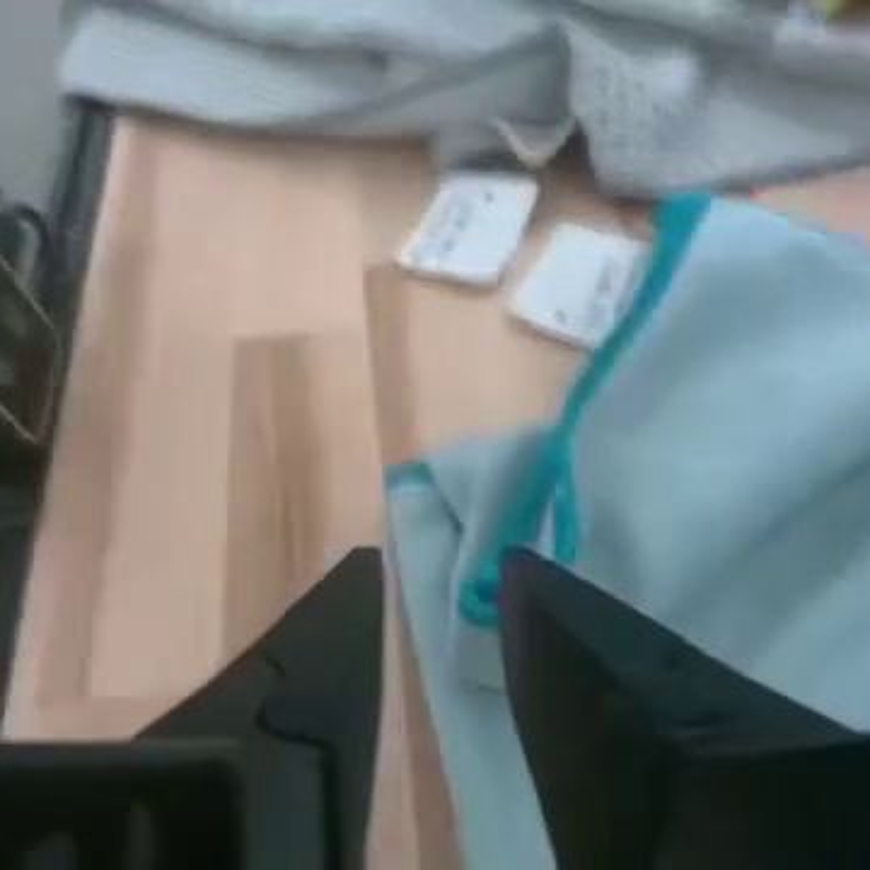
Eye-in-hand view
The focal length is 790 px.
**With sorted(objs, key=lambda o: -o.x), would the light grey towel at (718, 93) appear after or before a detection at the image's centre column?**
Before.

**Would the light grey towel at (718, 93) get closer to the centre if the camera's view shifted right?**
Yes.

